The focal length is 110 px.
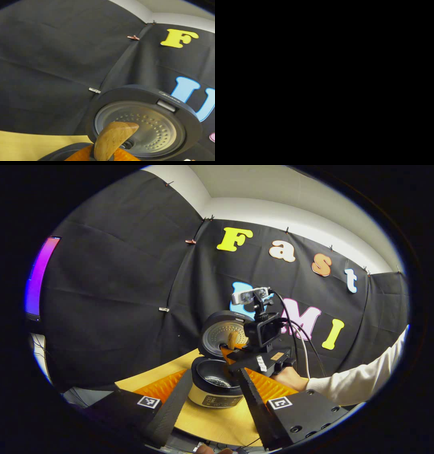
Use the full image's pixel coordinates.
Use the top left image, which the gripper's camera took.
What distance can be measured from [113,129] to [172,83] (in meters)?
0.725

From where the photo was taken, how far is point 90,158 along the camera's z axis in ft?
0.267

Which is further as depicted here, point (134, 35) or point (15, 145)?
point (134, 35)

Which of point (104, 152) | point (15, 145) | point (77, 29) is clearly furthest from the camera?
point (77, 29)

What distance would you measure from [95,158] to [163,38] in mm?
944

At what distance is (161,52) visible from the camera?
72.0 centimetres

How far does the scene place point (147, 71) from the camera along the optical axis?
0.734m

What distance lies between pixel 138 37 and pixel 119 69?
14.60 inches

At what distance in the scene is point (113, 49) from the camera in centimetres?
82.1

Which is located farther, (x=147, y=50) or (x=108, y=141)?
(x=147, y=50)

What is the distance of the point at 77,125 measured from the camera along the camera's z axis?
895mm

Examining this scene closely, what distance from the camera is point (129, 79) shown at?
2.549 ft

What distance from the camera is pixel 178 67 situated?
664 mm

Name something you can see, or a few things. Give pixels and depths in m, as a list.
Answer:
- wooden spoon [110,142]: 0.091 m

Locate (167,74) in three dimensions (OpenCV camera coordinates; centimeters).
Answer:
(42.2, -7.6, 68.4)

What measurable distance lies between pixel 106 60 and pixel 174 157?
35.25 inches

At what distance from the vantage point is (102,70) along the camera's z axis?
2.738 feet

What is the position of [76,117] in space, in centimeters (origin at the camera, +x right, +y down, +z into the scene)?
(-27.9, 36.3, 87.6)
